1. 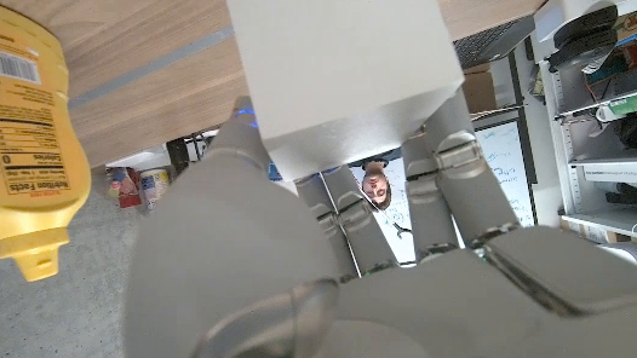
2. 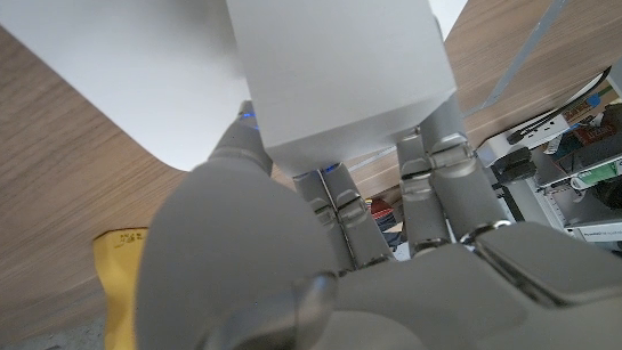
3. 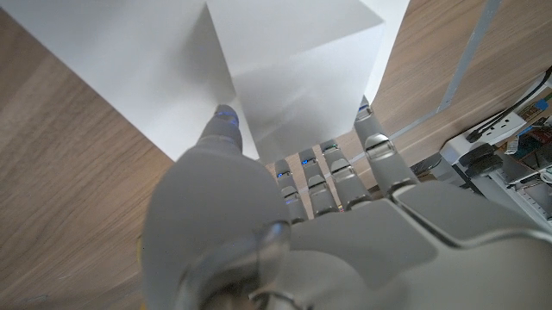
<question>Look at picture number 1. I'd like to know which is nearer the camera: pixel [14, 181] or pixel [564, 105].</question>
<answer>Pixel [14, 181].</answer>
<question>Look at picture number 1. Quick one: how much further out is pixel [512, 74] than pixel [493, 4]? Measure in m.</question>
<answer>1.48m.</answer>
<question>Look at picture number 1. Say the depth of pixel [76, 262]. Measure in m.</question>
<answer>0.87m.</answer>
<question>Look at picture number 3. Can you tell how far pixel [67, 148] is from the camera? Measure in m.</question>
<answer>0.15m.</answer>
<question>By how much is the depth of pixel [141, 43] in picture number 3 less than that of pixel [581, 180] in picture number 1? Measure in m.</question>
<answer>1.70m.</answer>
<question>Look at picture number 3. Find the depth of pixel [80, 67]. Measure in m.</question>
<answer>0.11m.</answer>
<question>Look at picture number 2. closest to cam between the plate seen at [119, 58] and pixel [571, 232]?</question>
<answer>The plate seen at [119, 58].</answer>
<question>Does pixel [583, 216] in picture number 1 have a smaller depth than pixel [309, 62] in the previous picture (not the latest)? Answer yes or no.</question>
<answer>No.</answer>
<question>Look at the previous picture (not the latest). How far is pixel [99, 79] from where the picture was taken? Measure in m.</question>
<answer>0.12m.</answer>
